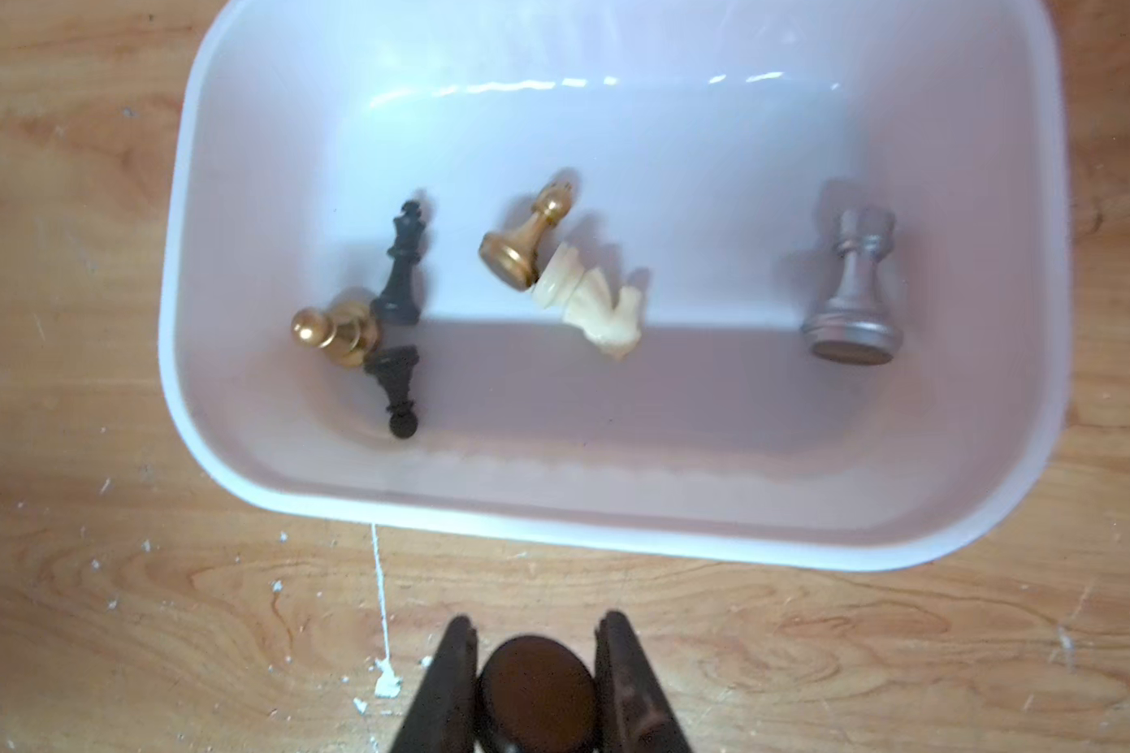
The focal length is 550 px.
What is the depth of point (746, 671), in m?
0.19
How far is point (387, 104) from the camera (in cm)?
23.0
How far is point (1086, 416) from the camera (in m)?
0.18
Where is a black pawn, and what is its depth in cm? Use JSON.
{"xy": [391, 363], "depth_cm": 20.9}
